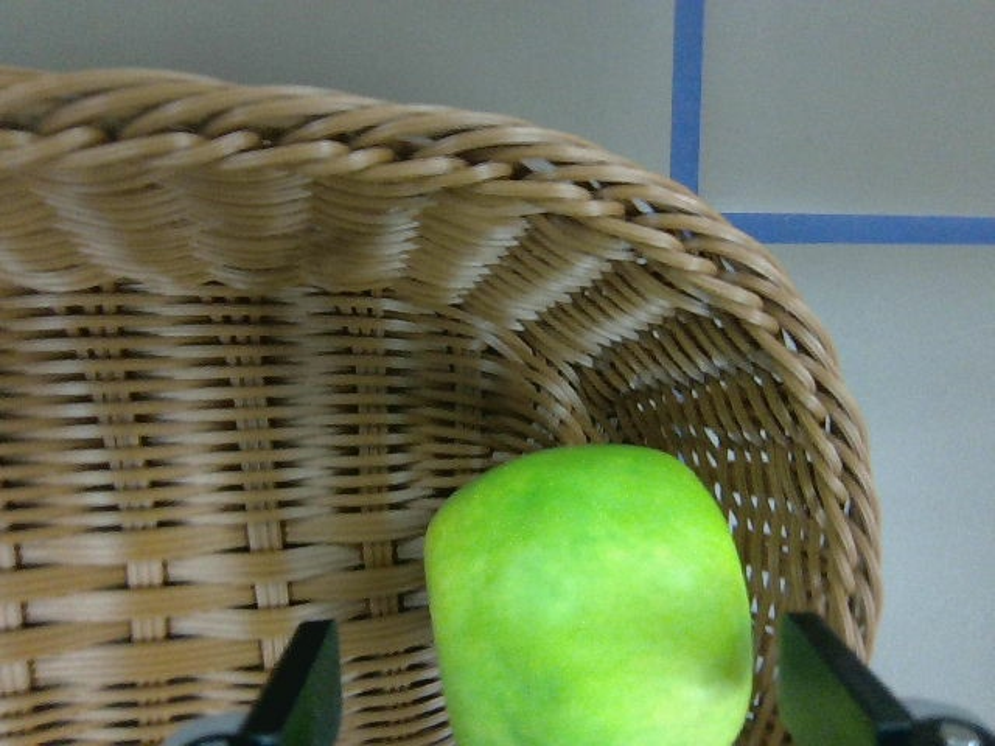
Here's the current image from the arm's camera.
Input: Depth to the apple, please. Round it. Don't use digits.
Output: Six inches.
